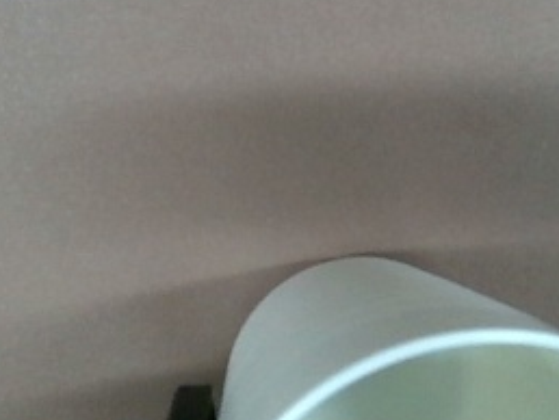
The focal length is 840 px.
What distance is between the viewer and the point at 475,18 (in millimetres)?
185

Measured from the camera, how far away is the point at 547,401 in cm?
18.8

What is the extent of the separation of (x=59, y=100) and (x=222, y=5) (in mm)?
41

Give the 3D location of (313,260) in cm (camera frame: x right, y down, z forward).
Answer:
(0.8, 1.1, 19.1)

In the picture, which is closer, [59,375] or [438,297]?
[438,297]

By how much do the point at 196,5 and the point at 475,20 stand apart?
62 millimetres

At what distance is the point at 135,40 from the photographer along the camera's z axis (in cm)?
17.9

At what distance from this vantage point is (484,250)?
19.4 centimetres

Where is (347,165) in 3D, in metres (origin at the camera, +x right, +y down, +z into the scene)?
(0.015, -0.010, 0.188)

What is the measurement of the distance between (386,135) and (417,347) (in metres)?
0.082

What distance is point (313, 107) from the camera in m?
0.185

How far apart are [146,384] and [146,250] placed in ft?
0.101

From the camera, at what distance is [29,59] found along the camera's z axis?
178mm

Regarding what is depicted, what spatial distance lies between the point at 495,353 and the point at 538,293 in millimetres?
17

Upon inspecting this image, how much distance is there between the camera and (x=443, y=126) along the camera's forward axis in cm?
18.8

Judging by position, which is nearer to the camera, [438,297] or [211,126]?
[438,297]

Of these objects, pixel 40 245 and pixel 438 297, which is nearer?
pixel 438 297

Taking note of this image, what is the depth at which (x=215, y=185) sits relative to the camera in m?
0.186

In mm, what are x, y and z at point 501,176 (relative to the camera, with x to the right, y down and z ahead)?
(51, -8, 192)

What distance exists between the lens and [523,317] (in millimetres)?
133
